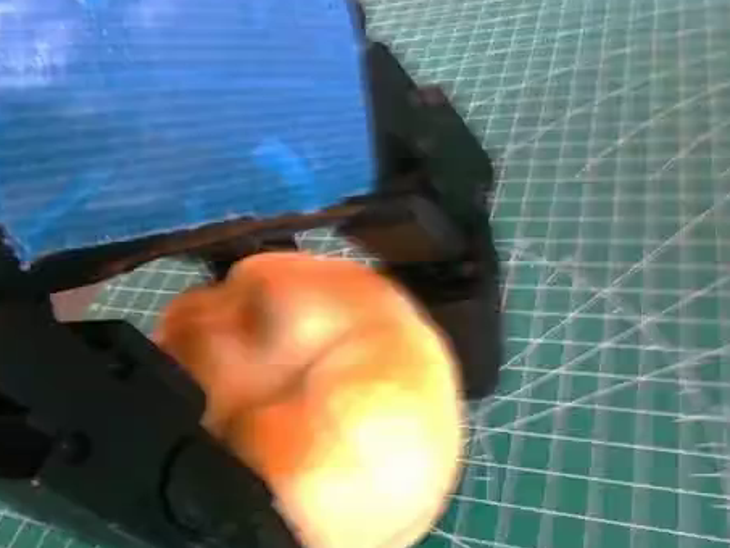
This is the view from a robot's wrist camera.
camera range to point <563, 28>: 27.9 centimeters
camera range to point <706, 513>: 13.1 centimeters
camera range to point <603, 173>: 21.1 centimeters
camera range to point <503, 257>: 19.8 centimeters
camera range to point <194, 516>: 8.6 centimeters
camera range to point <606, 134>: 22.4 centimeters
